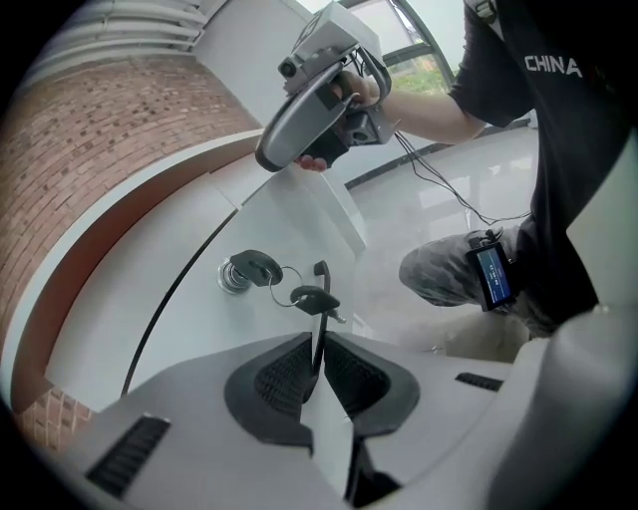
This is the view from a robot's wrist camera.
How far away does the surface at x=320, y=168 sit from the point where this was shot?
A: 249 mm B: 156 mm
B
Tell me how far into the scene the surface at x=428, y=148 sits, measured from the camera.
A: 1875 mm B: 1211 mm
B
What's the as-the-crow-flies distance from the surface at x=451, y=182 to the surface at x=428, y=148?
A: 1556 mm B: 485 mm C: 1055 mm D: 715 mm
D
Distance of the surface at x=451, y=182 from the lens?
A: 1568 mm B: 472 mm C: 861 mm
C
